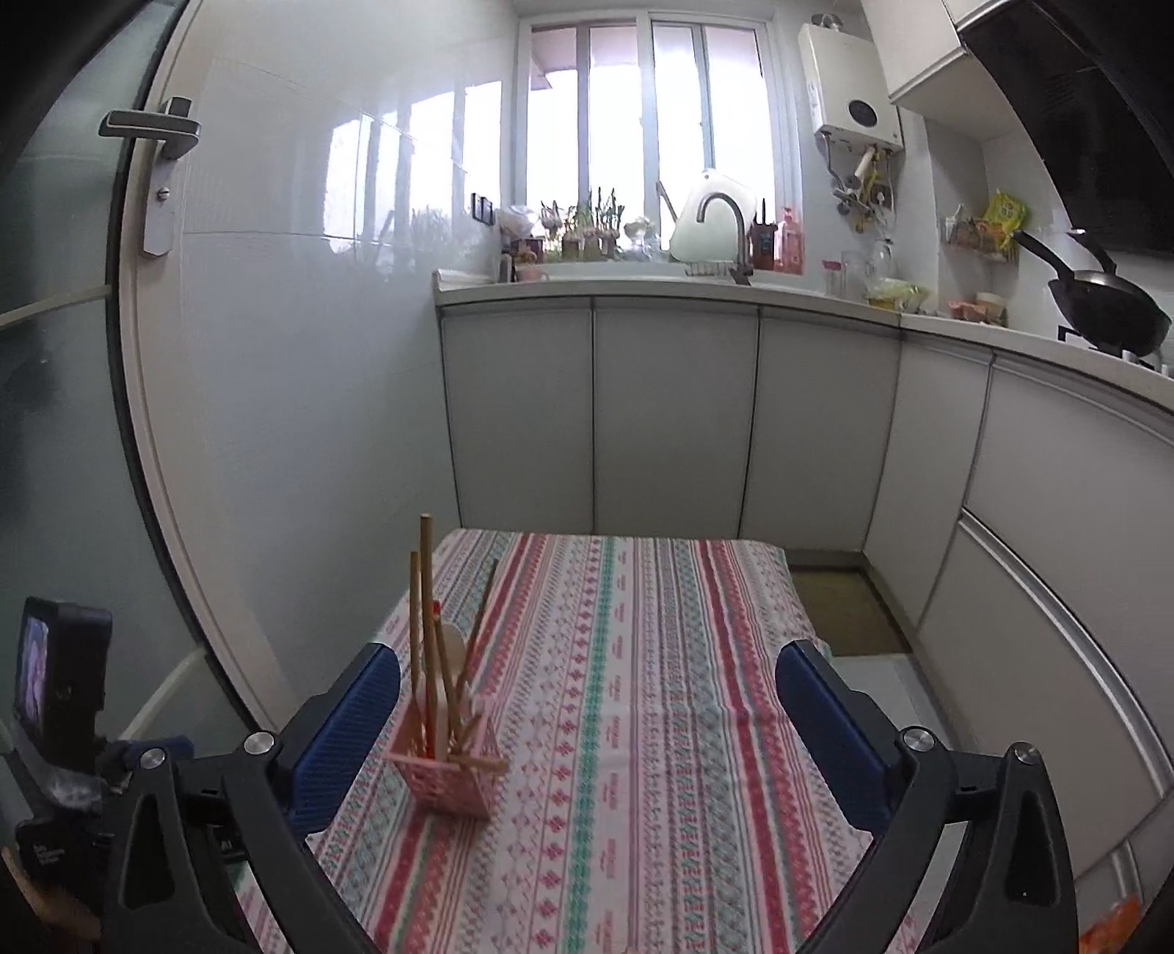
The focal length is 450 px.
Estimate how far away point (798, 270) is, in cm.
134.2
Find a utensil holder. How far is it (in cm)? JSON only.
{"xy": [450, 786], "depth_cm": 30.8}
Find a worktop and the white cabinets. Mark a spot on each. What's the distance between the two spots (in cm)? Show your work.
Worktop: pixel (661, 698), depth ≈ 47.7 cm
White cabinets: pixel (676, 419), depth ≈ 109.5 cm
Gap across the image ≈ 46.5 cm
Depth gap = 109.5 − 47.7 = 61.8 cm
Straight-line distance = √(gap across the image² + depth gap²) = √(46.5² + 61.8²) = 77.3 cm
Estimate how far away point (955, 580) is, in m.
0.702
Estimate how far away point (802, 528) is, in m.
1.176
